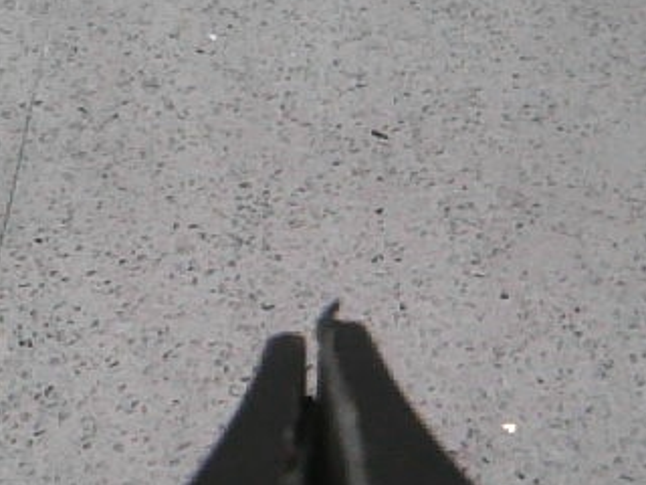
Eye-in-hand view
### what depth is the point at <43, 481> at
(in mm) Just the number.
267

### what depth is the point at <604, 192> at
(in mm) Just the number.
323

### what depth is the point at <422, 435> at
(in mm) Just the number.
91

### what depth is the point at <471, 174> at
(in mm) Just the number.
328

### what depth is the point at <614, 479> at
(in mm) Just the number.
266

### what depth is the point at <265, 279> at
(in mm) Just the number.
304

